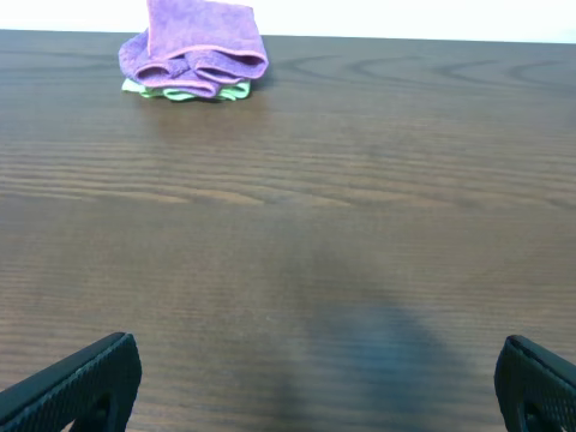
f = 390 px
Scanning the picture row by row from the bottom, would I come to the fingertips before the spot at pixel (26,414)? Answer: no
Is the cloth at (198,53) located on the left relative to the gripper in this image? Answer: yes
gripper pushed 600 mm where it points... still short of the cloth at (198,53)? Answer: no
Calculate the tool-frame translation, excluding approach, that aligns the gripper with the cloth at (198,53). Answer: 118 mm to the left; 48 mm up
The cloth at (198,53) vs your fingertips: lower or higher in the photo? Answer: higher
